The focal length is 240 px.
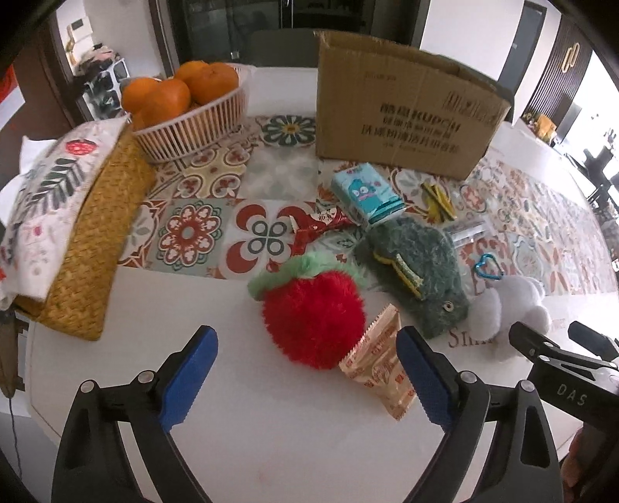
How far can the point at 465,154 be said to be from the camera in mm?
243

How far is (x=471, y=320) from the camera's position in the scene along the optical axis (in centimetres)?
17.2

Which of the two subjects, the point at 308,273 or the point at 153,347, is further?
the point at 153,347

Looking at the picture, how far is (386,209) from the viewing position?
0.747 feet

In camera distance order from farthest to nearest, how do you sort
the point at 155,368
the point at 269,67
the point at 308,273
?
the point at 269,67 > the point at 155,368 > the point at 308,273

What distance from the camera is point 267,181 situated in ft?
0.902

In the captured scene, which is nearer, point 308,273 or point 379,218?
point 308,273

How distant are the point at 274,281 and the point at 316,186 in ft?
0.490

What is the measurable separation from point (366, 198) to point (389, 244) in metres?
0.058

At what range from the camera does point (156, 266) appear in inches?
8.82

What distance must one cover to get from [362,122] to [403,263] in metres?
0.165

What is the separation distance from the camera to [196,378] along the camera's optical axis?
83 mm

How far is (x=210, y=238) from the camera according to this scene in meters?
0.239

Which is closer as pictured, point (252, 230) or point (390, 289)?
point (390, 289)

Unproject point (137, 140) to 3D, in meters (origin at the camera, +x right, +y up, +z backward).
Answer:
(-0.225, 0.163, -0.225)

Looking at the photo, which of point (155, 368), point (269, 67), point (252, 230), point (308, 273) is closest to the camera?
point (308, 273)

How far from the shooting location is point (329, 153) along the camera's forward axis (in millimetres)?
280

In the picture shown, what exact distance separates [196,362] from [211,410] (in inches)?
4.99

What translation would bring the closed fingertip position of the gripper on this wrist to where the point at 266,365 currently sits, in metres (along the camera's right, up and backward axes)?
(-0.034, -0.052, -0.058)

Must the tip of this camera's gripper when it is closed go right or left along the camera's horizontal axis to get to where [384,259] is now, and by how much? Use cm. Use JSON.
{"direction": "right", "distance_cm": 7.0}

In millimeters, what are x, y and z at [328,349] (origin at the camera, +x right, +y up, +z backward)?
(15, -59, -155)

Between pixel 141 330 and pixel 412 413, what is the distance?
27.5cm

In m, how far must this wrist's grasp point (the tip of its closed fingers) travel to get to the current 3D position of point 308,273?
0.039

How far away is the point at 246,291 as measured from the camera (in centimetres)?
21.6

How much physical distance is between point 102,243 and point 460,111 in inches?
16.92

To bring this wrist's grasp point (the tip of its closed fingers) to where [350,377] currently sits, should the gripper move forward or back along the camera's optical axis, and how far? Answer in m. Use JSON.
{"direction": "forward", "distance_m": 0.032}

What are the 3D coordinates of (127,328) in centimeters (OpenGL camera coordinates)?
(-19.0, -6.9, -19.3)
